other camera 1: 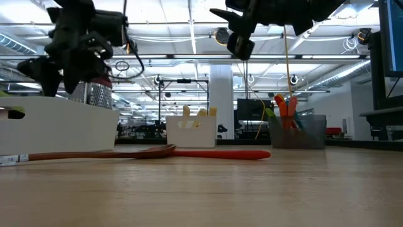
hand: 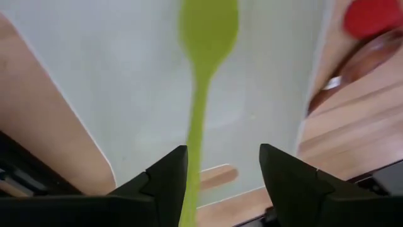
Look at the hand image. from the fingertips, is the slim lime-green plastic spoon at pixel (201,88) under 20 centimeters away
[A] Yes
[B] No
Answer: A
